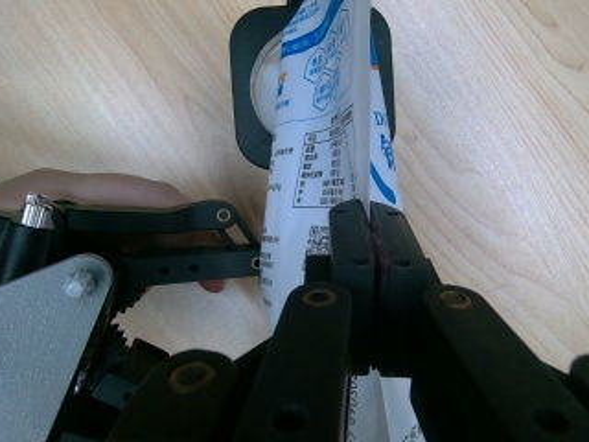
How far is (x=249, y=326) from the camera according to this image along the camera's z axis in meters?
0.277

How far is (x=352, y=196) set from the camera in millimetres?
123

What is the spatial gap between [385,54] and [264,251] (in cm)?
10.6

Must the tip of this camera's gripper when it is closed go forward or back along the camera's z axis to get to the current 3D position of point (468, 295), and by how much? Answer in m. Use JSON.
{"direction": "back", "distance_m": 0.039}

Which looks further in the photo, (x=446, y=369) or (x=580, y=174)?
(x=580, y=174)

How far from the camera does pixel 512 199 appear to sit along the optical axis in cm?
25.7

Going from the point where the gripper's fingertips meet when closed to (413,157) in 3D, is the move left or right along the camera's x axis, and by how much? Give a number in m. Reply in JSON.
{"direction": "right", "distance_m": 0.060}

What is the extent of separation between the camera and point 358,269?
7.8 centimetres

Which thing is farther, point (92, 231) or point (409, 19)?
point (409, 19)

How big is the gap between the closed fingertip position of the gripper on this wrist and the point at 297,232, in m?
0.035

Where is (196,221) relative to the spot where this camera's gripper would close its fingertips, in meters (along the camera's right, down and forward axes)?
(-0.053, -0.006, 0.033)

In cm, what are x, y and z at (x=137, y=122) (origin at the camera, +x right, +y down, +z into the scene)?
(-10.2, -6.5, 27.2)

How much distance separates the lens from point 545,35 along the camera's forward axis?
24.7 centimetres

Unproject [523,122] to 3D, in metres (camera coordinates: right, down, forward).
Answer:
(0.152, -0.066, 0.252)

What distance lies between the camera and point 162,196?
0.175m

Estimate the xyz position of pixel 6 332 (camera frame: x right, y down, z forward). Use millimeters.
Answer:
(-57, 22, 84)

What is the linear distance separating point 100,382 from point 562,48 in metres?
0.313

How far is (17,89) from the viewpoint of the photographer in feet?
0.905

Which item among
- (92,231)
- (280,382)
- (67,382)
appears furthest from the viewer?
(92,231)

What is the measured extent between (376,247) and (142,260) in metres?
0.088

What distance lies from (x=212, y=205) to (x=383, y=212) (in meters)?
0.066

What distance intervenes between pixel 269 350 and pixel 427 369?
0.030 metres

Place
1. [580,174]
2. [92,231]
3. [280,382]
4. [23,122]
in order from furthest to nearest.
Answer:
[23,122] → [580,174] → [92,231] → [280,382]

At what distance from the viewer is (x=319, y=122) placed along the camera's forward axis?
0.139m

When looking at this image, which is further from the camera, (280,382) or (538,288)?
(538,288)

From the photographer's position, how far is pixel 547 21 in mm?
246

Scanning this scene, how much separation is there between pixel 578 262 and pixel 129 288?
0.276m
